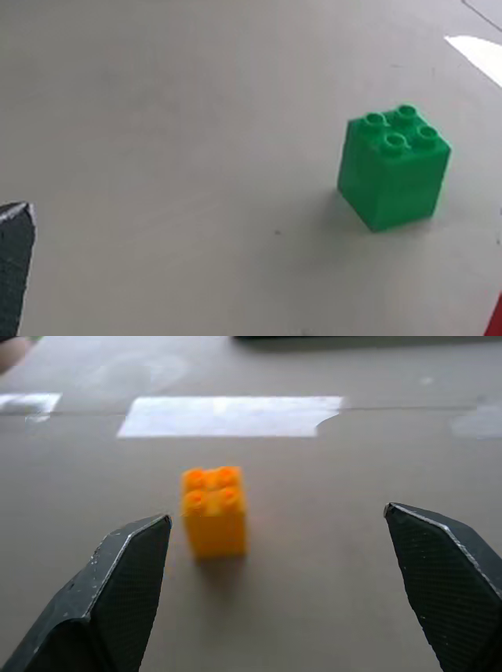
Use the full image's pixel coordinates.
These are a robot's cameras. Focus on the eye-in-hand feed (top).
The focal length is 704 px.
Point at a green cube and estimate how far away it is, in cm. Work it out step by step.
Position in the image: (394, 164)
Endpoints: (384, 229), (403, 106)
Apparent size = sqrt((403 - 384)^2 + (229 - 106)^2) = 124 px
True size: about 5.1 cm
Distance = focal length * true size / apparent size = 704 * 5.1 / 124 = 29.0 cm
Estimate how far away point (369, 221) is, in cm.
28.6
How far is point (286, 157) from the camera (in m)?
0.32
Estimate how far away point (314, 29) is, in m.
0.42
